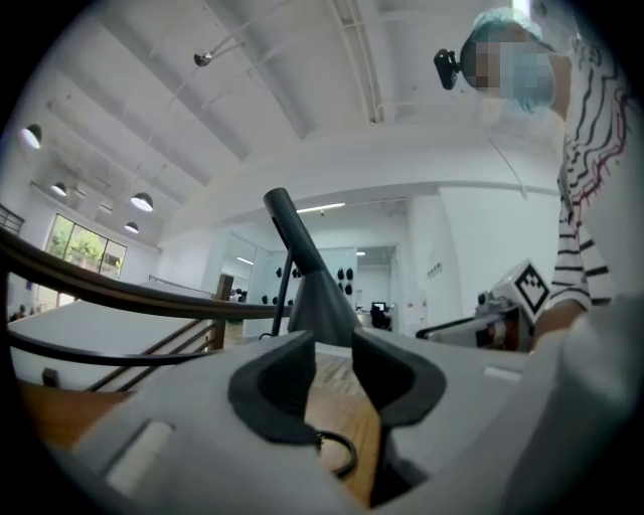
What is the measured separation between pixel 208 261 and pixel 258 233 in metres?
1.594

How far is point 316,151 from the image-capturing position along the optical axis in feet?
6.771

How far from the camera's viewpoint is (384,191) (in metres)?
1.526

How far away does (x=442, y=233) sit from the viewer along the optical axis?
137.2 cm

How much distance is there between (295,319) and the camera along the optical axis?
0.687 ft

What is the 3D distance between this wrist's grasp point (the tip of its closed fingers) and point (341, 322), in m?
0.094

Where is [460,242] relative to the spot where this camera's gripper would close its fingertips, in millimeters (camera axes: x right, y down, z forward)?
(1143, -161, 968)

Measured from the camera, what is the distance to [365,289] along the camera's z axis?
5351 millimetres

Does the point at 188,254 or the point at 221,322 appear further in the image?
the point at 188,254

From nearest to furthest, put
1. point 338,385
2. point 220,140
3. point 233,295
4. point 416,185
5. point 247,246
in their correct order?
1. point 416,185
2. point 338,385
3. point 220,140
4. point 247,246
5. point 233,295

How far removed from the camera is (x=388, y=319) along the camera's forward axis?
17.336ft

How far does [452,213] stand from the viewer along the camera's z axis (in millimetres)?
1173

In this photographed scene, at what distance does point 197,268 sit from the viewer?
8.695 feet

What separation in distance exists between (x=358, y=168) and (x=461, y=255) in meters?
1.414

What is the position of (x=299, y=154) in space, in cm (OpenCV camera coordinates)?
(-46.7, -165.5, 220.5)

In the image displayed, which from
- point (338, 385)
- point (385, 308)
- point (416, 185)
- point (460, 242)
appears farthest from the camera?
point (385, 308)

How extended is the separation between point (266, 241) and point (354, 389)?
4073 millimetres

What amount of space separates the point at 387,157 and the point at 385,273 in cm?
441.9

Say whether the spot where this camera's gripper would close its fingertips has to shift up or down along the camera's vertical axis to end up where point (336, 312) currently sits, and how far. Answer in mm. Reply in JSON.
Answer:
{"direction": "down", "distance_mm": 25}

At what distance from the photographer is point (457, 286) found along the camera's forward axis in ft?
3.434

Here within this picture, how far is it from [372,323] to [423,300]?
12.820 ft

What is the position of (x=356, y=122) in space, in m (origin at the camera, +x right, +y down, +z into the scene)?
(0.474, -2.204, 2.020)

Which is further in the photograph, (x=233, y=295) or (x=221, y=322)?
(x=233, y=295)

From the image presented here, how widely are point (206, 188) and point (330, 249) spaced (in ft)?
12.746

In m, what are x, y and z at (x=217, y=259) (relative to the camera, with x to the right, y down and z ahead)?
(-2.379, 0.081, 2.876)

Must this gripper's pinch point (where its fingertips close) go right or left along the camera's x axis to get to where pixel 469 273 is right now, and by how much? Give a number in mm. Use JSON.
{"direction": "right", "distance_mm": 1154}

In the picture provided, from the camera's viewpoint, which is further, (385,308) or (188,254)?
(385,308)
